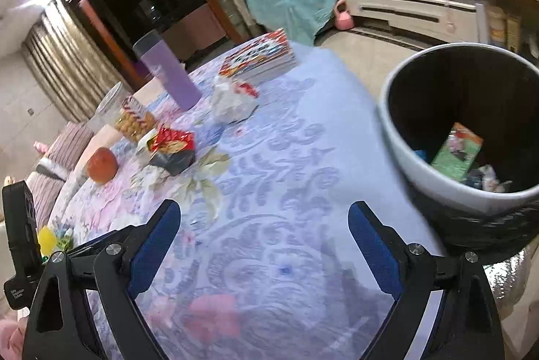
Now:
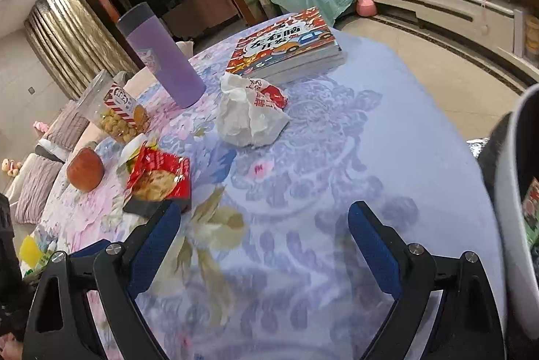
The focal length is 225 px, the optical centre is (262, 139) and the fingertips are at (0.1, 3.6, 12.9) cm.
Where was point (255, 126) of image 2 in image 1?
[236, 106]
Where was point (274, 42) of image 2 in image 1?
[250, 57]
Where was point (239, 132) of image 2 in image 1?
[226, 112]
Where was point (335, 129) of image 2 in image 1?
[285, 103]
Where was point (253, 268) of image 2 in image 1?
[235, 177]
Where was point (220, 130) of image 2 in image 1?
[214, 114]
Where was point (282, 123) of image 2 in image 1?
[253, 105]
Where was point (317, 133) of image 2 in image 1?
[274, 107]
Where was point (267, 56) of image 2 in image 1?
[245, 66]
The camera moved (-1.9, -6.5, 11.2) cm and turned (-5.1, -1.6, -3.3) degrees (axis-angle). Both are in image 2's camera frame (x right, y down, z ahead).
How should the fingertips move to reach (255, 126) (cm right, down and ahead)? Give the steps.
Match in image 1: (236, 106)
Lens distortion: small
Without the rotation = (236, 106) rotated by (5.1, 1.6, 3.3) degrees = (245, 84)
Shift in y = 84 − 126 = -42 px
Pixels from centre = 84 − 139 = -55 px
Depth = (focal length × move down − pixels from centre × move ahead) / shift = (225 × (-6.5) − (-55) × 11.2) / (-42) = (-1462.5 − (-616)) / (-42) = -846.5 / (-42) = 20.2 cm
Right of the camera = (x − centre x) × depth / focal length = (255 − 262) × 20.2 / 225 = -0.6 cm
Down from the camera = (y − centre y) × depth / focal length = (126 − 139) × 20.2 / 225 = -1.2 cm
From the fingertips = (right, down, depth) − fingertips = (-0.6, -1.2, 20.2) − (0.1, 3.6, 12.9) = (-0.7, -4.8, 7.3) cm
Between the fingers? no
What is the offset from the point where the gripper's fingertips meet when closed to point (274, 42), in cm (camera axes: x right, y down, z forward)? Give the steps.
Match in image 1: (250, 57)
Lens distortion: too large to triangulate
Depth ≈ 31.6 cm
Right of the camera ≈ 1.8 cm
Down from the camera ≈ -14.5 cm
From the fingertips = (right, down, depth) − fingertips = (1.8, -14.5, 31.6) − (0.1, 3.6, 12.9) = (1.7, -18.1, 18.7) cm
Between the fingers? no
